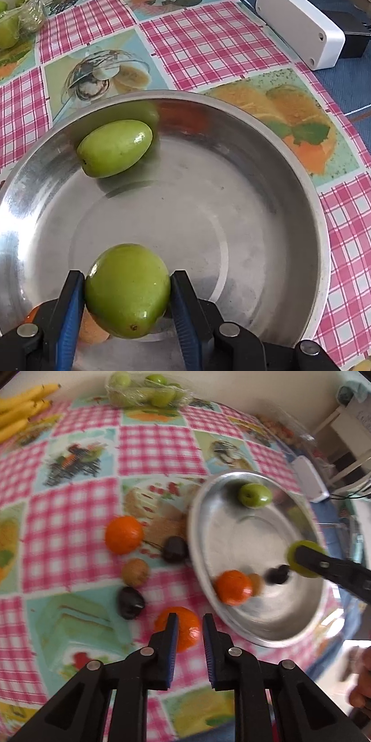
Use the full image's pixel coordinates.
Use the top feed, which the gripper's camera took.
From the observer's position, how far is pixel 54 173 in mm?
204

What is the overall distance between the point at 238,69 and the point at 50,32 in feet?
0.86

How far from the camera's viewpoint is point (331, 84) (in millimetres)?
235

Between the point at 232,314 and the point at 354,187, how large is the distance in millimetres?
137

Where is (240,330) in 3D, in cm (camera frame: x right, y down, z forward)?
(2.0, 4.6, 7.9)

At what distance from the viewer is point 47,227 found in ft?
0.65

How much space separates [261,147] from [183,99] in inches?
2.55

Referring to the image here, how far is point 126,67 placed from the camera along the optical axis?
259mm

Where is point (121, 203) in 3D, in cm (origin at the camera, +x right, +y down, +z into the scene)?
(-4.8, 1.4, 20.3)

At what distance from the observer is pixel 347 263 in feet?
0.57

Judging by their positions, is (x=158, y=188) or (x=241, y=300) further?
(x=158, y=188)

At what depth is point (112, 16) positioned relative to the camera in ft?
0.97

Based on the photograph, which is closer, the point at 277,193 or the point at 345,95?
the point at 277,193

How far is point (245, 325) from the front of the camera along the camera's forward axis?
163mm

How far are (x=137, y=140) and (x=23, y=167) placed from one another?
0.09 m

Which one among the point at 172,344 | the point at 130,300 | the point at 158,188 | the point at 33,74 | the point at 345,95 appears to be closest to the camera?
the point at 130,300

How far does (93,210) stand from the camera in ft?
0.66
